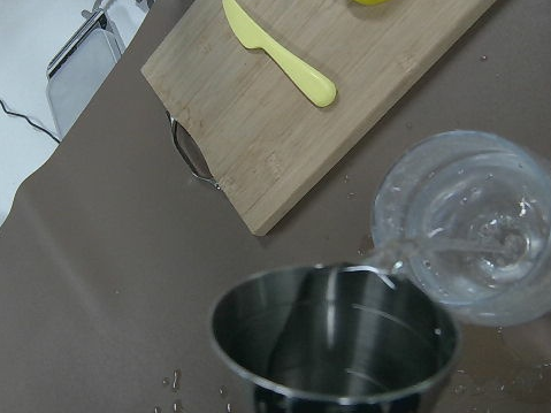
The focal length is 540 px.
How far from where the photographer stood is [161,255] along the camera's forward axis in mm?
528

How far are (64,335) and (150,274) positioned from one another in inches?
5.45

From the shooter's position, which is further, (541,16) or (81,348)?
(81,348)

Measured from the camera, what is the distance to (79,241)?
23.55 inches

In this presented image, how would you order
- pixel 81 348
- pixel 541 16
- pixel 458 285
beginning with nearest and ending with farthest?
pixel 458 285 → pixel 541 16 → pixel 81 348

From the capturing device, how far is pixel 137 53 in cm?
59.3

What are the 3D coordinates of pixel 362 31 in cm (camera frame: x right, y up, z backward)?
(7.0, 14.0, -42.4)

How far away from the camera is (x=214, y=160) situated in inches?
19.18

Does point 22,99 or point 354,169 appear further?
point 22,99

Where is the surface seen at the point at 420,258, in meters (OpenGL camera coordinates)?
(0.052, -0.019, -0.194)

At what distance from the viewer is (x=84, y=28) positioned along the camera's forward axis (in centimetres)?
78.5

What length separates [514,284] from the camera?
0.182m

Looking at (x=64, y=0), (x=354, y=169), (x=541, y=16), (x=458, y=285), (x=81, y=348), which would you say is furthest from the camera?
(x=64, y=0)

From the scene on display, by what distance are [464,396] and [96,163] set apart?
0.444 m

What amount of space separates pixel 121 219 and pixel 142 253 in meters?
0.050

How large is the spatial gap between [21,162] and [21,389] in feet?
1.306

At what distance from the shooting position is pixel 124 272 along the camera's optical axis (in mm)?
552

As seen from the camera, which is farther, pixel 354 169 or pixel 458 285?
pixel 354 169

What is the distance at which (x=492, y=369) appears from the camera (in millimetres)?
354

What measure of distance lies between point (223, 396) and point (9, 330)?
326mm

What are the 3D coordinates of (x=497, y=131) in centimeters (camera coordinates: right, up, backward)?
(15.6, 5.2, -37.4)

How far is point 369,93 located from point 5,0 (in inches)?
34.25

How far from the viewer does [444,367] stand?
209mm
